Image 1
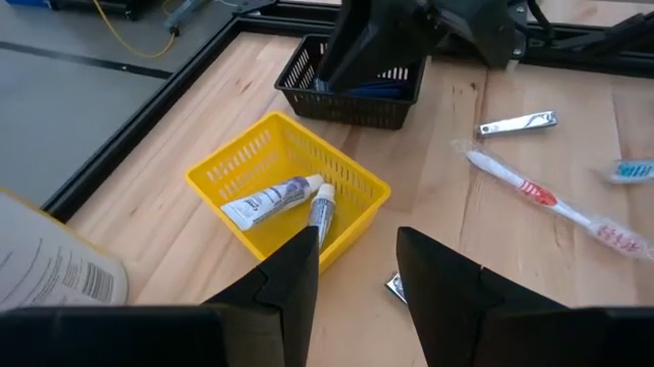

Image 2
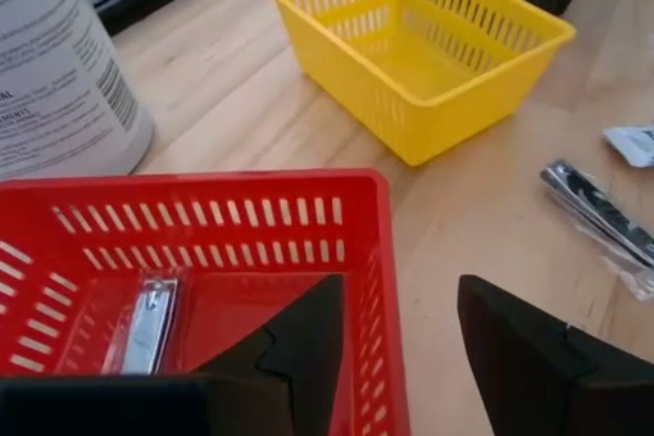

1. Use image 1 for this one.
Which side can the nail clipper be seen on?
right
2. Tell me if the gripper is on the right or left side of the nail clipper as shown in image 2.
right
